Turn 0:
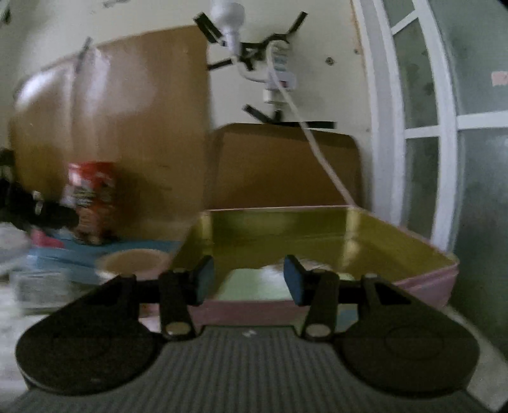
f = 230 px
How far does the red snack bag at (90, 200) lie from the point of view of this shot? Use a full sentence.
From where the picture was taken, the red snack bag at (90, 200) is about 442 millimetres away.

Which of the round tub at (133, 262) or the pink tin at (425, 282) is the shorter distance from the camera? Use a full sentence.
Of the round tub at (133, 262) and the pink tin at (425, 282), the shallower in depth is the pink tin.

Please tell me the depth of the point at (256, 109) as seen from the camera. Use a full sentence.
The point at (256, 109) sits 525 millimetres from the camera.

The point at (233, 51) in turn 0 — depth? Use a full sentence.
Along the camera's viewing axis, the point at (233, 51) in turn 0 is 418 millimetres out.

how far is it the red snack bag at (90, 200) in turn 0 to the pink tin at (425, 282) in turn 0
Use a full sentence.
Going straight from the red snack bag at (90, 200) in turn 0 to the pink tin at (425, 282) in turn 0 covers 592 millimetres.

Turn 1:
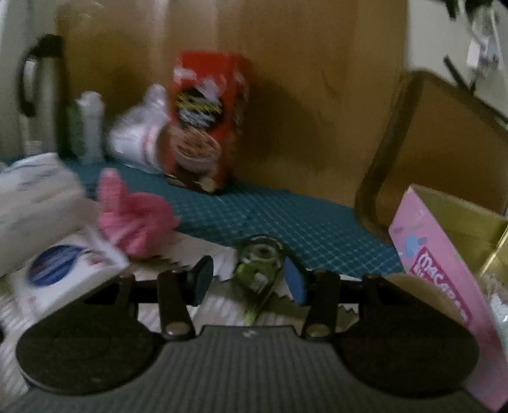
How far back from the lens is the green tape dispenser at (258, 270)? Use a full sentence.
From where the picture was taken, the green tape dispenser at (258, 270) is about 189 millimetres away.

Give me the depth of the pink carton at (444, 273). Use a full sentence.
In camera coordinates, the pink carton at (444, 273) has a depth of 144 millimetres.

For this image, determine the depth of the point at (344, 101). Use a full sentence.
In this image, the depth of the point at (344, 101) is roughly 326 millimetres.

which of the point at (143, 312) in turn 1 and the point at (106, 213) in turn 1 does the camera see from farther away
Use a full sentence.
Of the two, the point at (143, 312) in turn 1 and the point at (106, 213) in turn 1, the farther is the point at (106, 213) in turn 1.

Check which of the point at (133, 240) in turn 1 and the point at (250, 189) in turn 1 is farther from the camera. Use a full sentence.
Of the point at (133, 240) in turn 1 and the point at (250, 189) in turn 1, the one with the larger depth is the point at (250, 189) in turn 1.

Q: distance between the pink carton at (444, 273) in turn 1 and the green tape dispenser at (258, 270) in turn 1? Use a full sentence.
The real-world distance between the pink carton at (444, 273) in turn 1 and the green tape dispenser at (258, 270) in turn 1 is approximately 167 millimetres.

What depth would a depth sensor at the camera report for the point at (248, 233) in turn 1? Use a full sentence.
The distance from the camera to the point at (248, 233) in turn 1 is 255 millimetres.

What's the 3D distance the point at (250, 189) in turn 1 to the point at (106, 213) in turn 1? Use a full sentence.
The direct distance between the point at (250, 189) in turn 1 and the point at (106, 213) in turn 1 works out to 218 millimetres.

